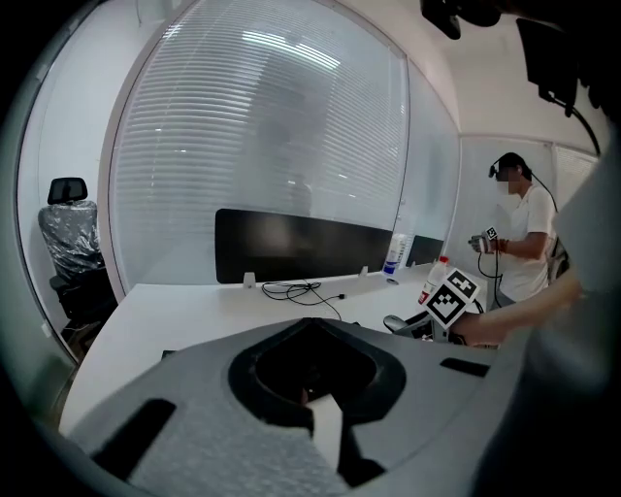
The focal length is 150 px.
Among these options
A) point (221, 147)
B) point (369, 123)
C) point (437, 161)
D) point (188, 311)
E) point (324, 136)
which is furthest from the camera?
point (437, 161)

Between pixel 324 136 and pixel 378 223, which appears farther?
pixel 378 223

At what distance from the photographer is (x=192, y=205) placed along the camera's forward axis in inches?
14.25

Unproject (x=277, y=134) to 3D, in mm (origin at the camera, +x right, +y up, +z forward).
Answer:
(-108, 374, 405)

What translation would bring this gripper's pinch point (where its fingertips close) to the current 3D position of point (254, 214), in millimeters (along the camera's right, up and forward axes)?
(-174, 154, 301)

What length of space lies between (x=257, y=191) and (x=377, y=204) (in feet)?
1.824

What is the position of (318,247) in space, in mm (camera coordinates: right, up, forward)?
(29, 4, 549)

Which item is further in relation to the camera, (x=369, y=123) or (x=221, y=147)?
(x=369, y=123)

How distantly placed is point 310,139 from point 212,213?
0.416 meters

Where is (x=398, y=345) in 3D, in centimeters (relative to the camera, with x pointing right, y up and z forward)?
(4.5, -5.0, 6.1)

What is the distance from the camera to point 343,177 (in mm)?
550

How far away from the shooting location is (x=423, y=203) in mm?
872

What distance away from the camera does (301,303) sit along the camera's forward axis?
0.443 metres

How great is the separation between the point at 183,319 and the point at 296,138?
0.634m

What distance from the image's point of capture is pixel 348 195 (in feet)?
1.920

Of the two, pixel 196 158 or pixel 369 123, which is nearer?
pixel 196 158

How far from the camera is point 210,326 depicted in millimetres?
284

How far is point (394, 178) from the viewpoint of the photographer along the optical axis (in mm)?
679

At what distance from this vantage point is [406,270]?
936 mm

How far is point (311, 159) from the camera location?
47.8 cm

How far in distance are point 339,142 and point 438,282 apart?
64.2 centimetres

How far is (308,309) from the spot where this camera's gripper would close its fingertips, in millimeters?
342

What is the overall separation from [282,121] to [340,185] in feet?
1.036

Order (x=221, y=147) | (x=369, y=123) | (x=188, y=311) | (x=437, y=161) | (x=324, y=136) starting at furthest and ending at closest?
(x=437, y=161)
(x=369, y=123)
(x=324, y=136)
(x=221, y=147)
(x=188, y=311)

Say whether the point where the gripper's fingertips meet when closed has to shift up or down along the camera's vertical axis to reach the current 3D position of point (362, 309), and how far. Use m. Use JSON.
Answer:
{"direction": "down", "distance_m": 0.154}

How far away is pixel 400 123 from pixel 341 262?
85.2 centimetres

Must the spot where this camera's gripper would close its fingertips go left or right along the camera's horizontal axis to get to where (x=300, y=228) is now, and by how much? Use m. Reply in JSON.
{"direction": "left", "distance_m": 0.044}
